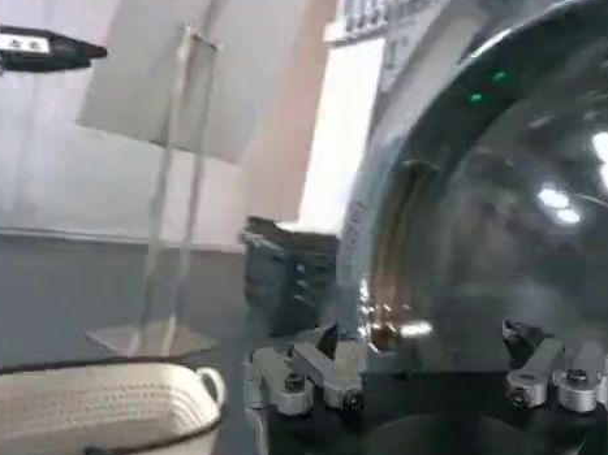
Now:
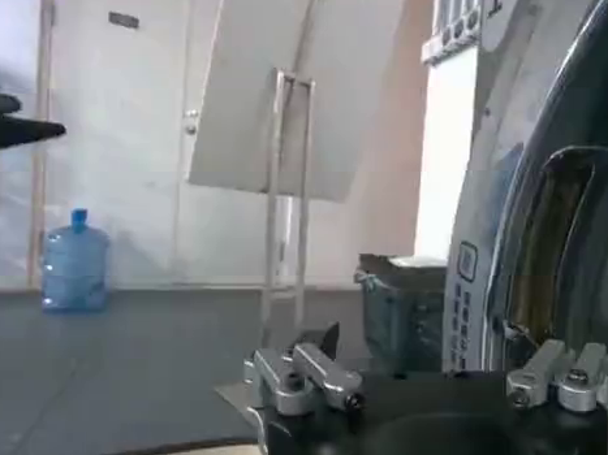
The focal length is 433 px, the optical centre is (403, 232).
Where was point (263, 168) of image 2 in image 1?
[161, 120]
